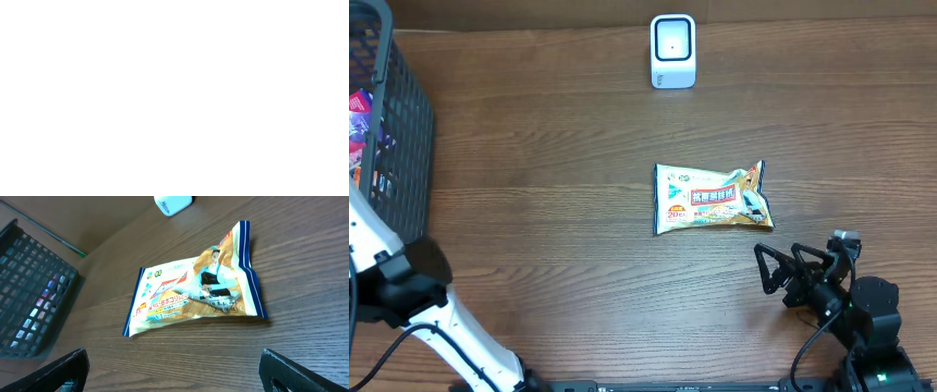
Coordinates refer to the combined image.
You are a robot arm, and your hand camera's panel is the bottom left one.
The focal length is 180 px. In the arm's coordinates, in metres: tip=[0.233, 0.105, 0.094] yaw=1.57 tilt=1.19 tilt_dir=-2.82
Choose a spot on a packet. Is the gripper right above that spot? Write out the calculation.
Packet: pixel (196, 290)
Spot straight below the gripper: (246, 386)
Error right in the picture: about -0.017 m
Error up in the picture: about 0.092 m
Picture right, in the arm's axes = (cos(yaw), sin(yaw)) = (cos(1.57), sin(1.57)) = (0.001, 1.000)
Picture up, in the arm's axes = (-sin(yaw), cos(yaw)) = (-1.000, 0.001)
Move = error right * picture right + error up * picture up = -0.017 * (0.001, 1.000) + 0.092 * (-1.000, 0.001) = (-0.092, -0.017) m
Goal = tip + move = (0.233, 0.105) + (-0.092, -0.017) = (0.141, 0.088) m
Length of the move = sqrt((-0.092)^2 + (-0.017)^2) = 0.094 m
Lined up (within 0.02 m)? 0.094 >= 0.02, so no
